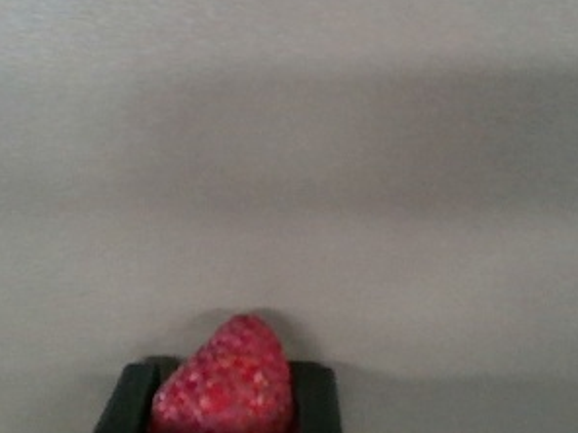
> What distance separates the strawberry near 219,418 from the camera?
13.8 cm
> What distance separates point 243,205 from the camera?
15.6 cm
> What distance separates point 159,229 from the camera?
15.8 cm
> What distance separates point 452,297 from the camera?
15.9 cm
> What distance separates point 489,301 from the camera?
15.9 cm
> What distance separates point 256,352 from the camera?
14.7 cm
